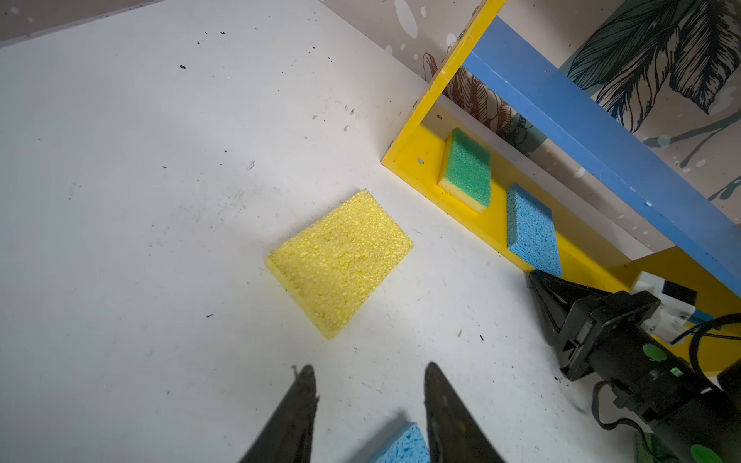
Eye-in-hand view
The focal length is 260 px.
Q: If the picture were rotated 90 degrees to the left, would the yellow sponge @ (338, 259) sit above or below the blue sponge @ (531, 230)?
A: Below.
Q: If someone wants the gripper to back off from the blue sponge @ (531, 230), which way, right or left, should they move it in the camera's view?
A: Left.
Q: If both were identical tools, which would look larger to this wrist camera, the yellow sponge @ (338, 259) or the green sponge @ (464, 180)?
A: The yellow sponge.
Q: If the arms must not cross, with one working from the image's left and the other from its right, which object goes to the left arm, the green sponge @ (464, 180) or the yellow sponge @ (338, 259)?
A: The yellow sponge.
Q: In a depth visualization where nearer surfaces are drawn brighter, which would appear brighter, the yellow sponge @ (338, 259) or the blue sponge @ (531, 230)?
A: The yellow sponge.
